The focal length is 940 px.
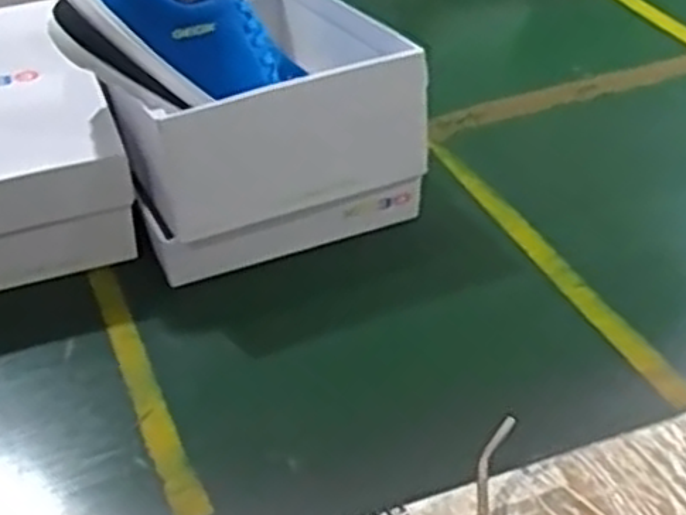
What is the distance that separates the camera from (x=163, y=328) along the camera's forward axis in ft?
2.429

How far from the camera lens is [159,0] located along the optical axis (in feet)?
2.262

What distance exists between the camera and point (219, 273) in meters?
0.777

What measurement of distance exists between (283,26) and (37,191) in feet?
1.306

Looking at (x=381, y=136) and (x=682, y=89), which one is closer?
(x=381, y=136)

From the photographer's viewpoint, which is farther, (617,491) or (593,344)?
(593,344)

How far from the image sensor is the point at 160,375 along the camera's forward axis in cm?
69.9

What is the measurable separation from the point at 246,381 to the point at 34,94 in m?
0.320

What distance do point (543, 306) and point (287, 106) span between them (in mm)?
253

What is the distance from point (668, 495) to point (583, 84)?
1.676 ft

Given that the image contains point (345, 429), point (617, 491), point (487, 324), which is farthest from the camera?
point (487, 324)

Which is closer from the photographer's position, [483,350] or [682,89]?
[483,350]

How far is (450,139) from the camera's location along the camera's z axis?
3.001ft

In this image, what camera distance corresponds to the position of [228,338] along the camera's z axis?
73.4 centimetres

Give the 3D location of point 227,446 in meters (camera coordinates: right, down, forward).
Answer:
(-0.081, 0.130, 0.651)

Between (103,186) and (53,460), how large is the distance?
220 millimetres

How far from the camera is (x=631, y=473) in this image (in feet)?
2.024

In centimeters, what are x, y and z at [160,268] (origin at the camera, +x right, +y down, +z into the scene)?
(-15.3, 0.9, 77.5)

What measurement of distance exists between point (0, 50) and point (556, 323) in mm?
540

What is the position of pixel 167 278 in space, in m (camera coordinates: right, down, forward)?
(-0.144, 0.017, 0.761)

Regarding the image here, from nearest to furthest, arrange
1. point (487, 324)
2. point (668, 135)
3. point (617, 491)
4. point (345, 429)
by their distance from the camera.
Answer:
point (617, 491), point (345, 429), point (487, 324), point (668, 135)

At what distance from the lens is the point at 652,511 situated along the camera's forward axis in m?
0.600

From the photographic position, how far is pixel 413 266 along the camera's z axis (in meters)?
0.800
